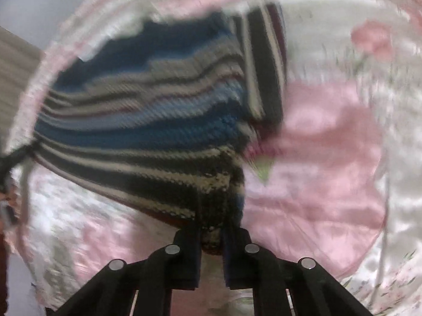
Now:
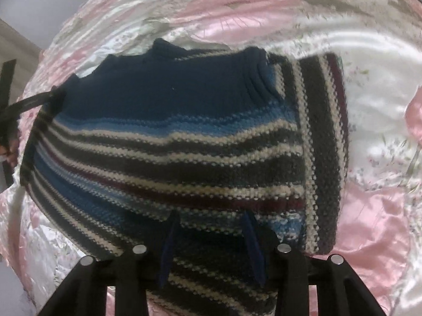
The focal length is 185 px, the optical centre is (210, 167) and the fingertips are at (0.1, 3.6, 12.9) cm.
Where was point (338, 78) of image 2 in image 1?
[275, 18]
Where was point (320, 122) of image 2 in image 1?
[261, 48]
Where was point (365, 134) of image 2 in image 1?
[312, 50]
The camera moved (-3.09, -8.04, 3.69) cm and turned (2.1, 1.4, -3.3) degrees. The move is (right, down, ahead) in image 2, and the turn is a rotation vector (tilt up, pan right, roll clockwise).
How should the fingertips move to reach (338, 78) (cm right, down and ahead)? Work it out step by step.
Match in image 1: (275, 18)
Lens distortion: too large to triangulate
Depth ≈ 11.5 cm
Right of the camera ≈ 10.8 cm
Down from the camera ≈ -7.5 cm
From the fingertips = (right, down, depth) − fingertips = (10.8, -7.5, 11.5) − (0.1, 3.6, 12.9) = (10.7, -11.1, -1.4) cm
Between the fingers? no
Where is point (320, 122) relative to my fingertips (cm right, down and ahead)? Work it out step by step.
Match in image 1: (261, 48)
Lens distortion: too large to triangulate
Depth ≈ 12.0 cm
Right of the camera ≈ 8.4 cm
Down from the camera ≈ -3.4 cm
From the fingertips = (right, down, depth) − fingertips = (8.4, -3.4, 12.0) − (0.1, 3.6, 12.9) = (8.3, -7.0, -0.9) cm
Between the fingers? no
